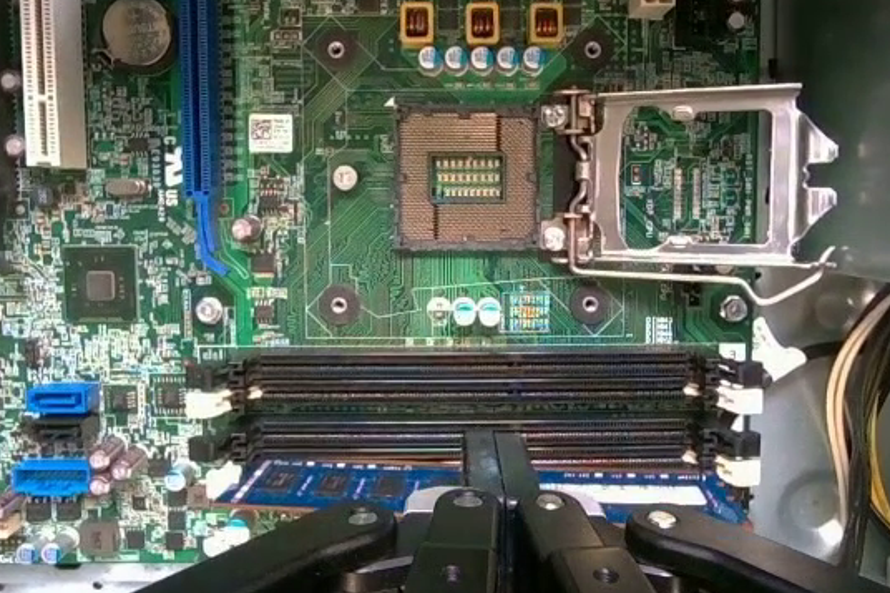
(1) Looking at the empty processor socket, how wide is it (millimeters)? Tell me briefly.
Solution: I'd put it at 41 mm.
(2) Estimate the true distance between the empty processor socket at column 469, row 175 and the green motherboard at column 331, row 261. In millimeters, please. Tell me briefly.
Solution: 49 mm or so.
